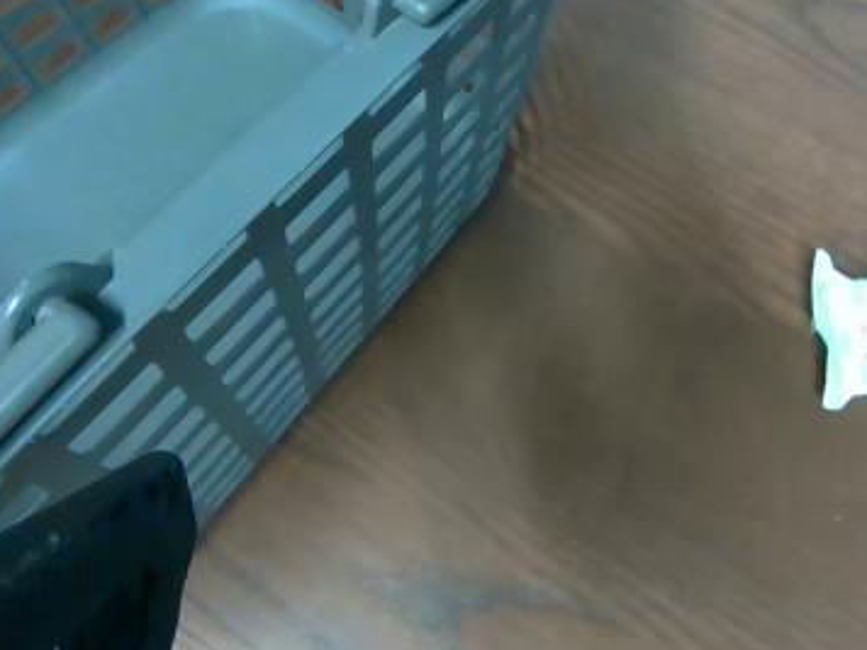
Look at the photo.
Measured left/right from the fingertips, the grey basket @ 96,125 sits 10 in left.
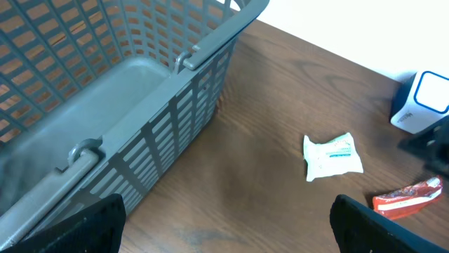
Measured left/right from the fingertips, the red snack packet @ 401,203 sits 12 in right.
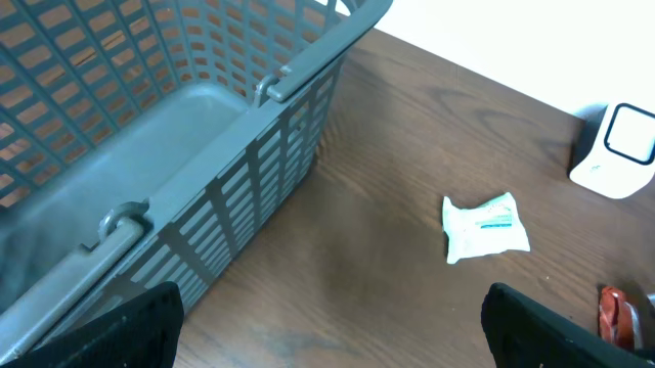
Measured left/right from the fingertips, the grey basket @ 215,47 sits 6 in left.
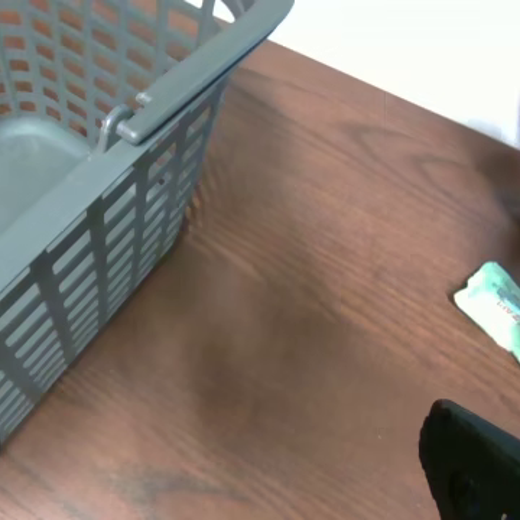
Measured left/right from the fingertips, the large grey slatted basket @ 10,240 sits 3 in left.
